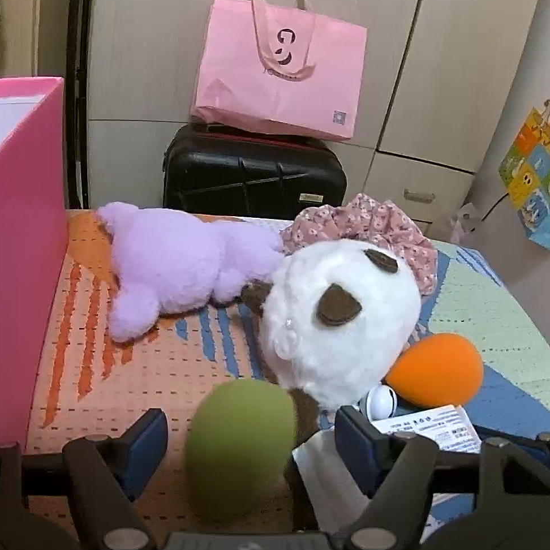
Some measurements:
Which of the two, the pink bag at (278, 77) or the purple plush at (174, 264), is further from the camera?
=> The pink bag.
With the gripper opened to 2 centimetres, will the green egg-shaped sponge at (239, 451) fit between the fingers? Reply YES or NO.
=> NO.
Of the black suitcase at (251, 167) and the white plush at (341, 321), which lies nearer to the camera?
=> The white plush.
Out of the green egg-shaped sponge at (239, 451) and the orange egg sponge at (439, 368), which is closer in?
=> The green egg-shaped sponge.
